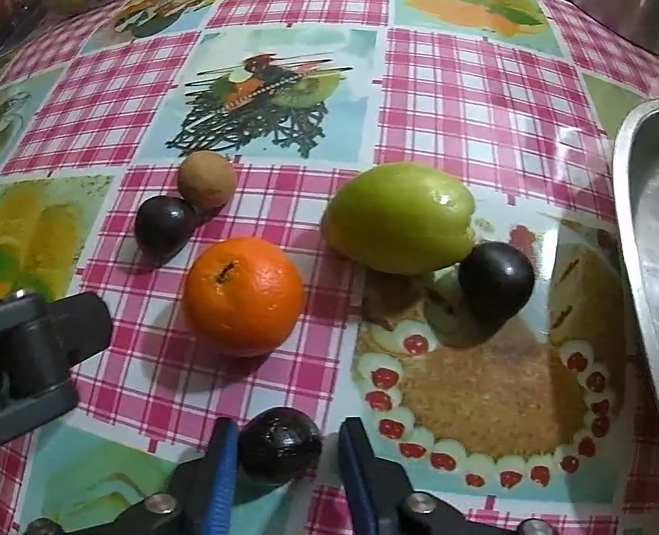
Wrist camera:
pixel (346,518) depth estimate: 4.3 in.
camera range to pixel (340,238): 5.2 in.
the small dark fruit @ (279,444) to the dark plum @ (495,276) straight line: 3.4 in.
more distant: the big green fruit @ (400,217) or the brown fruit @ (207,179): The brown fruit.
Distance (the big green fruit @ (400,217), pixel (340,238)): 0.9 in.
